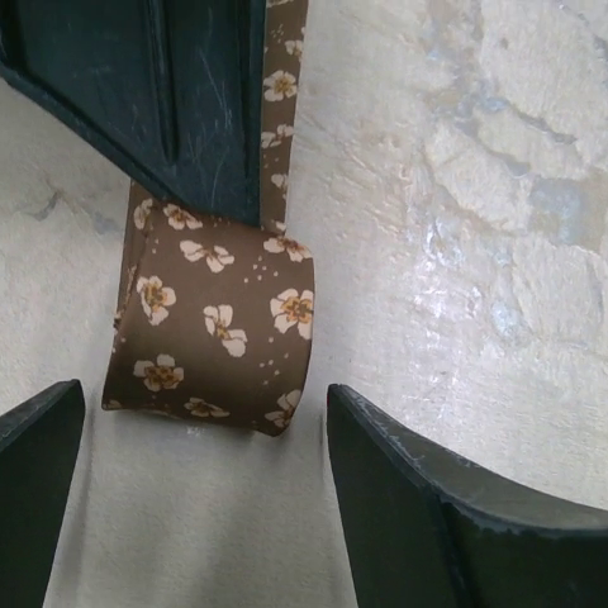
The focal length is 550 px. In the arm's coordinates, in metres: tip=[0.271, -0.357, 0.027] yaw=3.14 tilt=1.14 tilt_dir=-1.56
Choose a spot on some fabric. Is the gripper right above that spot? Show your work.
Fabric: at (213, 317)
Going straight down, the gripper lands at: (202, 396)
Error right in the picture ≈ 0.004 m
Error up in the picture ≈ 0.014 m
Picture right, in the arm's axes = (cos(yaw), sin(yaw)) = (cos(3.14), sin(3.14)) = (-1.000, 0.002)
Picture up, in the arm's axes = (-sin(yaw), cos(yaw)) = (-0.002, -1.000)
Move = error right × picture right + error up × picture up = 0.004 × (-1.000, 0.002) + 0.014 × (-0.002, -1.000) = (-0.004, -0.014) m
New position = tip + move = (0.271, -0.357) + (-0.004, -0.014) = (0.267, -0.371) m
Distance to move = √((-0.004)² + (-0.014)²) = 0.015 m
Lined up (within 0.02 m)? 0.015 < 0.02, so yes
